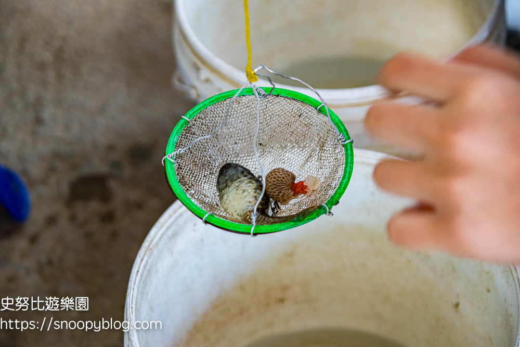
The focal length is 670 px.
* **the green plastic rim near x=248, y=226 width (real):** 12.3 cm
